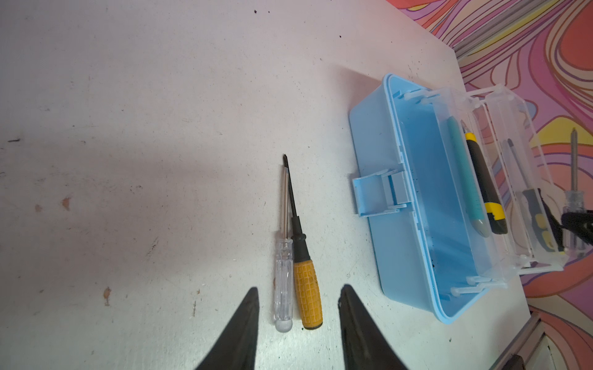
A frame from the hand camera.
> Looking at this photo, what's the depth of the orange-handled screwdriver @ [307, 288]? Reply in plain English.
19.3 cm, roughly.
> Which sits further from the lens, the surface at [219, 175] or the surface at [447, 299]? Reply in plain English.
The surface at [447, 299].
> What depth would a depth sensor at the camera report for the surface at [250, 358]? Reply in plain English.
Maybe 7.9 cm.
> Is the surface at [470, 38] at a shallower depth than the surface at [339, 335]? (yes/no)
No.
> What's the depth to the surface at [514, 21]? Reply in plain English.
Roughly 57.3 cm from the viewpoint.
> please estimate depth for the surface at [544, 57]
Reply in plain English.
52.9 cm.
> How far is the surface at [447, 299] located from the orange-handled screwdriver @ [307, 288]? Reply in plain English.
Just about 17.7 cm.
